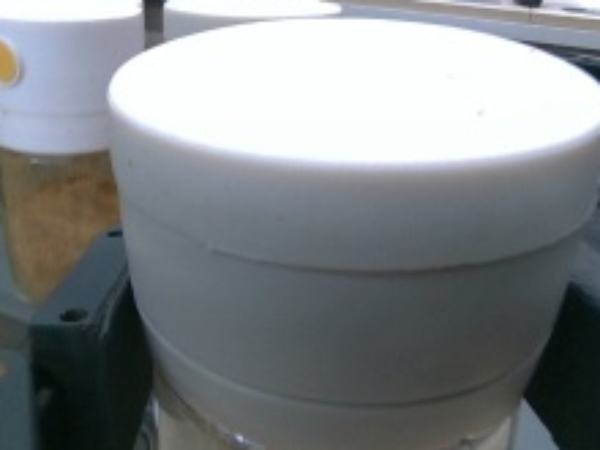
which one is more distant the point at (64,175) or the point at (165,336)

the point at (64,175)

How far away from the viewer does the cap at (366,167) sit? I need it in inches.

2.0 inches

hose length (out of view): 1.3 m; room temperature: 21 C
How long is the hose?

The hose is 1.3 m long.

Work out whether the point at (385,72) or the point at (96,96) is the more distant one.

the point at (96,96)

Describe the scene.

A container with a wide, round white lid fills most of the view. Behind it are more white lids, one of them on a clear container with something brown inside and a yellow-orange round mark on the lid. Dark grey-green parts sit around the containers.

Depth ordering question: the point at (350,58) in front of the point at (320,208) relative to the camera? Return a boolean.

false

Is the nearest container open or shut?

Shut, with its lid on.

